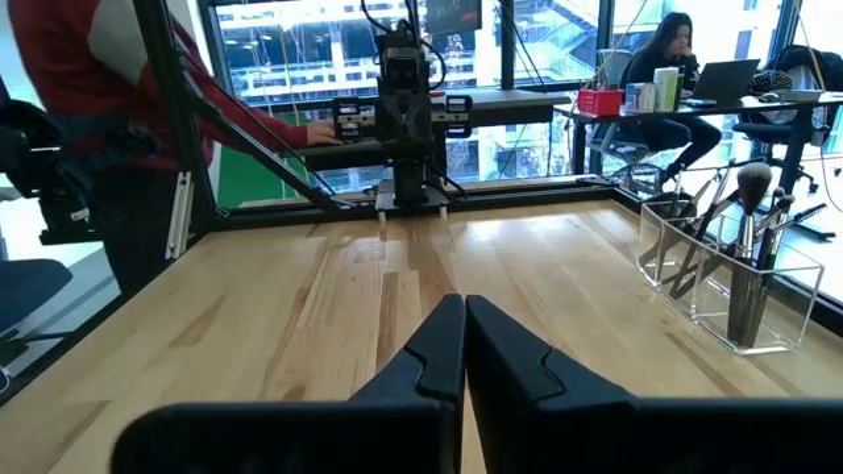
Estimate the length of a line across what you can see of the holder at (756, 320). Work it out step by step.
True size: about 19.7 cm
Edge pixels: (639, 239), (807, 321)
Size in the image = sqrt((807 - 639)^2 + (321 - 239)^2) = 187 px
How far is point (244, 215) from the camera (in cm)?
76.2
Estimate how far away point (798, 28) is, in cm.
325.2
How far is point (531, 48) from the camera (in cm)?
344.6
